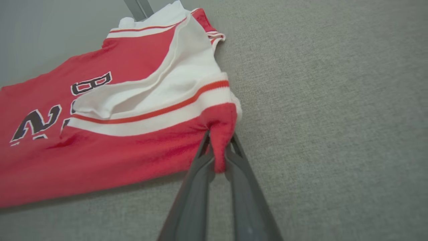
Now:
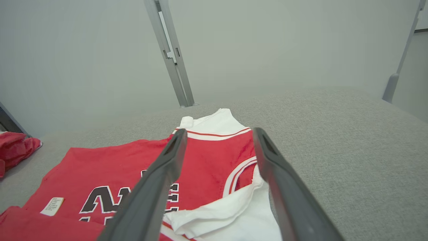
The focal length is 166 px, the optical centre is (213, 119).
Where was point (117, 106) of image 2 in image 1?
[71, 39]
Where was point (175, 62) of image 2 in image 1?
out of view
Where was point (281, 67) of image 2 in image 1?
out of view
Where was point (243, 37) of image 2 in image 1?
out of view
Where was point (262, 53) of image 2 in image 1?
out of view
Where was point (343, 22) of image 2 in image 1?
out of view
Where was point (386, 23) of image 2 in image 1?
out of view
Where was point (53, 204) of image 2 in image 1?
out of view
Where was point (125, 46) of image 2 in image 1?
out of view
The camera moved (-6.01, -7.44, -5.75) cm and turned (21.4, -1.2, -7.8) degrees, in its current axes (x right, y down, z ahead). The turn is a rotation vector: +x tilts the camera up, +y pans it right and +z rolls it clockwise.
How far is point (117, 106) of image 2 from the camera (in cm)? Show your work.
In image 1: (71, 39)
Lens distortion: too large to triangulate
Depth by eye ≈ 82.6 cm
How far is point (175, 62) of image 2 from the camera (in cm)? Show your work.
In image 1: out of view, so can't triangulate
Depth by eye ≈ 71.7 cm
